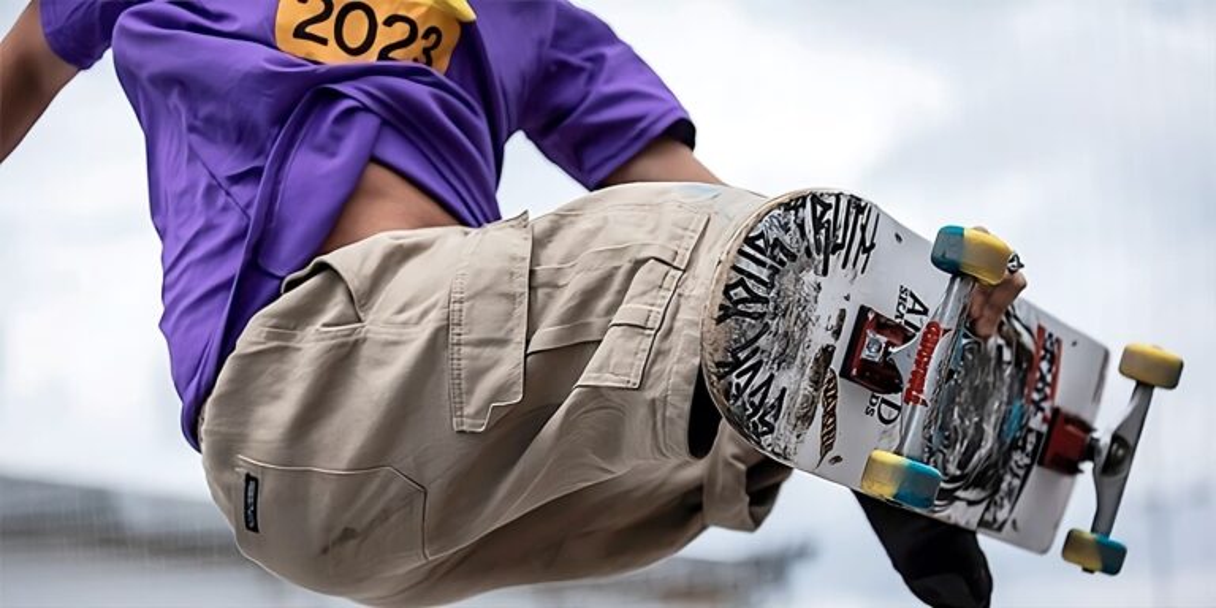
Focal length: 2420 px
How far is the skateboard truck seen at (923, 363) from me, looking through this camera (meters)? 1.730 m.
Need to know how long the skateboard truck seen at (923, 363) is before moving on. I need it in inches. 7.9 in.
